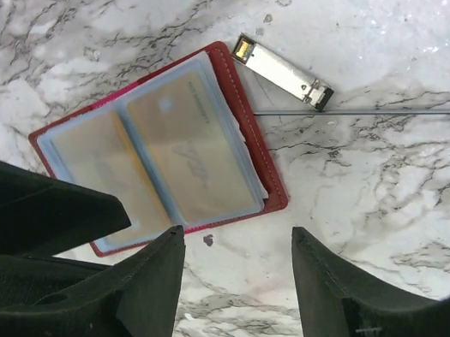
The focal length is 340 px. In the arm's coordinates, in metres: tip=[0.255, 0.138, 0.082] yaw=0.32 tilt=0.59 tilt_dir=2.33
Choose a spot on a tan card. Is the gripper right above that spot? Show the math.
Tan card: at (99, 156)
Where the gripper would land: (267, 190)
Gap right in the picture ≈ -0.113 m
Gap up in the picture ≈ 0.018 m
Picture right, in the arm's axes = (cos(yaw), sin(yaw)) = (cos(0.32), sin(0.32)) = (0.949, 0.315)
Picture up, in the arm's axes = (-sin(yaw), cos(yaw)) = (-0.315, 0.949)
Move = gap right × picture right + gap up × picture up = -0.113 × (0.949, 0.315) + 0.018 × (-0.315, 0.949) = (-0.113, -0.019) m
New position = tip + move = (0.255, 0.138) + (-0.113, -0.019) = (0.142, 0.119) m
Length of the move = √((-0.113)² + (-0.019)²) = 0.115 m
Lined up (within 0.02 m)? 0.115 ≥ 0.02, so no
